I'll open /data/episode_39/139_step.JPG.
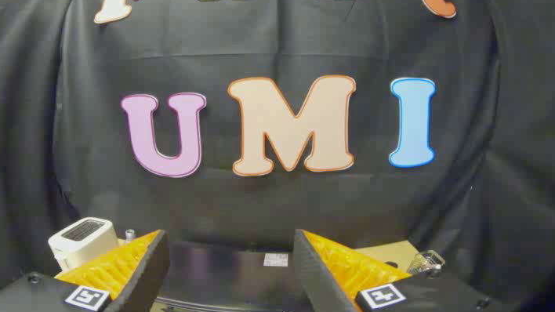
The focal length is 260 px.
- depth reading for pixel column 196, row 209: 795 millimeters
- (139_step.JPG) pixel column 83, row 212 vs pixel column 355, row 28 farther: pixel column 83, row 212
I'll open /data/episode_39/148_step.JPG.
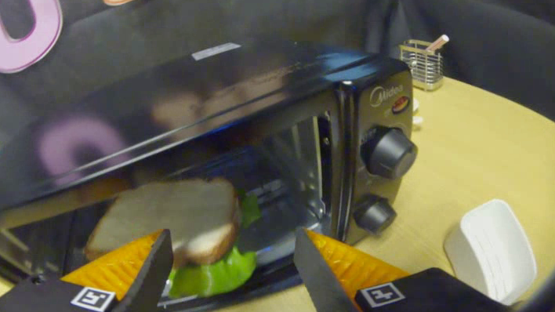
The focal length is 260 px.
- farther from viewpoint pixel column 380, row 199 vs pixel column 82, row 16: pixel column 82, row 16
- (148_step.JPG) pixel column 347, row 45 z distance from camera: 666 millimeters
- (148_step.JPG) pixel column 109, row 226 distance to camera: 161 millimeters
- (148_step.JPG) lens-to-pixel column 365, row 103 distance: 124 millimeters
